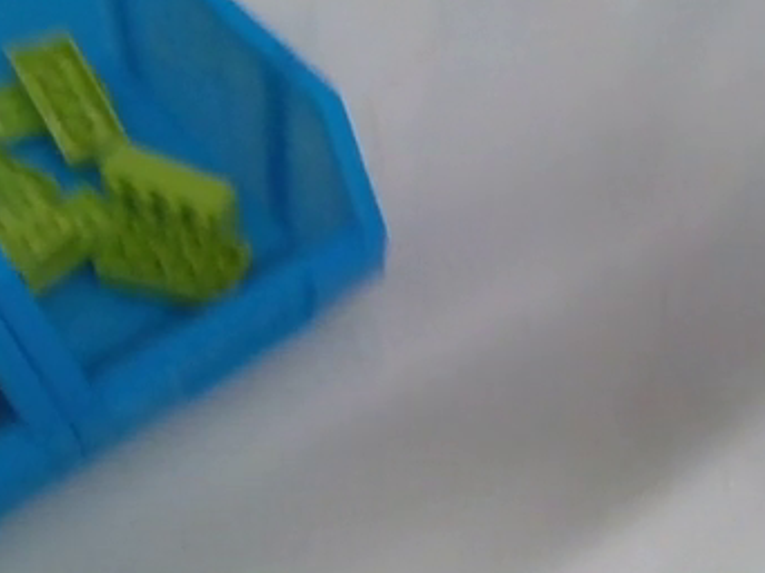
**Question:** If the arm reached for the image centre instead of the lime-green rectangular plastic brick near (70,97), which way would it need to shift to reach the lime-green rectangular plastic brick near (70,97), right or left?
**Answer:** Left

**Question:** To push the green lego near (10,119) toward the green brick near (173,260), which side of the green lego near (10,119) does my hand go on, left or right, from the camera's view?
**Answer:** Left

